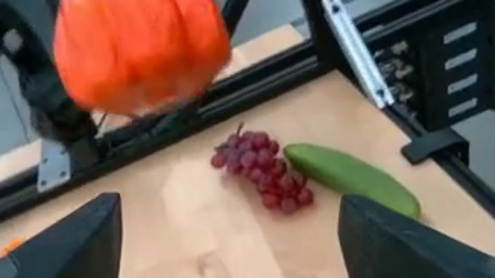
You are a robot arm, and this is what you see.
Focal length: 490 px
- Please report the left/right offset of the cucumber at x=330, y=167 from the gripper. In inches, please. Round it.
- Maybe 5 inches to the right.
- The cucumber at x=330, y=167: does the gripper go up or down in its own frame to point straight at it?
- It's down.
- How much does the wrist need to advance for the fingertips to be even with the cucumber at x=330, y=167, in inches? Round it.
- Estimated 14 inches.
